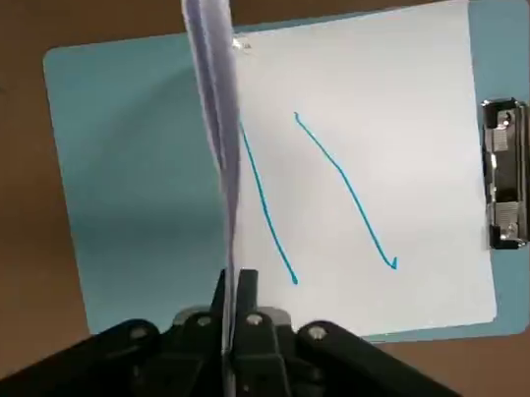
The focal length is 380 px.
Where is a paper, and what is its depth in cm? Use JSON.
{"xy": [361, 224], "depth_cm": 25.5}
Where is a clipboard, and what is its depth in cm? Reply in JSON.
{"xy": [125, 106], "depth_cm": 25.2}
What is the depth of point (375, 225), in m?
0.254
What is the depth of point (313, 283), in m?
0.262
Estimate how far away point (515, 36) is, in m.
0.234
